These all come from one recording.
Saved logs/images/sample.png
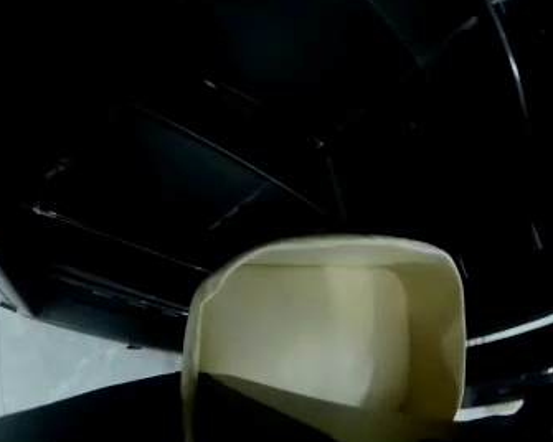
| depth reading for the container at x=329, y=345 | 14.0 cm |
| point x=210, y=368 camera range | 10.5 cm |
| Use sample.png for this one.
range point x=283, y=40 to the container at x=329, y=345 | 32.3 cm |
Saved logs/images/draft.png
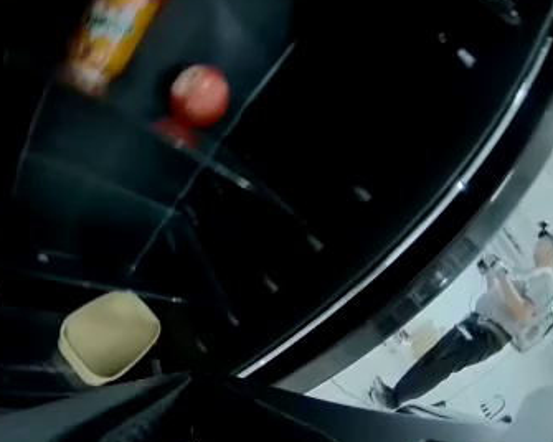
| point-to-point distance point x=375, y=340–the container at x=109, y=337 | 37.8 cm |
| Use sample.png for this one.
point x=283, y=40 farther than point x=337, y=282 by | 13.5 cm |
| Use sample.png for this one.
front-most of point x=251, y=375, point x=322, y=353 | Point x=251, y=375 |
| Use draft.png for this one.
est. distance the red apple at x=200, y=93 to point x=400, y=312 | 32.8 cm |
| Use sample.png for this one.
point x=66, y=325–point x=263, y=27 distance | 44.4 cm |
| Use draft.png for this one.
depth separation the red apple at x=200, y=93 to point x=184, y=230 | 12.5 cm |
